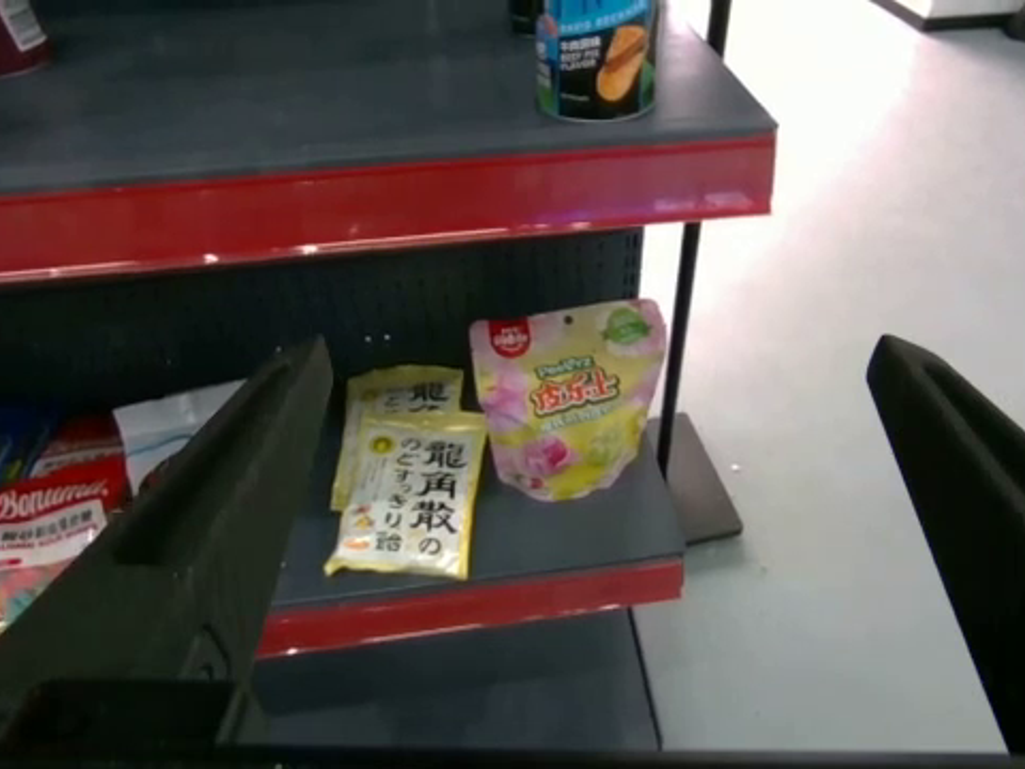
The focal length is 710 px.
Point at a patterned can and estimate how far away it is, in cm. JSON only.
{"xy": [596, 52], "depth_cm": 34.5}
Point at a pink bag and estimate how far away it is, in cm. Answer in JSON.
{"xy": [566, 396], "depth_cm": 64.4}
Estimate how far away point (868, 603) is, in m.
1.196
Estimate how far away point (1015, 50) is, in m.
2.684
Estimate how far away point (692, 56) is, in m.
0.431
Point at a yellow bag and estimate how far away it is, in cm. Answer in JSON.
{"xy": [404, 471], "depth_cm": 71.9}
